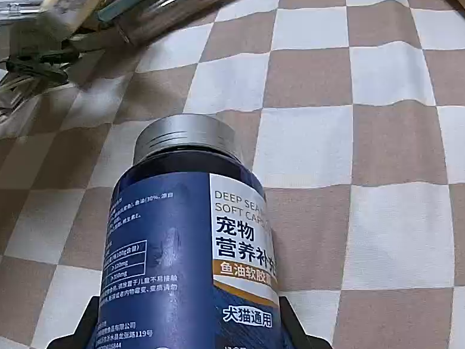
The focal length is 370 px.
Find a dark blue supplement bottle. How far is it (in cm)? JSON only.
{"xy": [188, 256], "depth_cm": 8.8}
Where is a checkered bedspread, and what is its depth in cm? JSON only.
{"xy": [366, 71], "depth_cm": 14.1}
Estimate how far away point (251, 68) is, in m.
0.164
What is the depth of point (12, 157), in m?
0.203
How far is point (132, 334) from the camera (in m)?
0.082
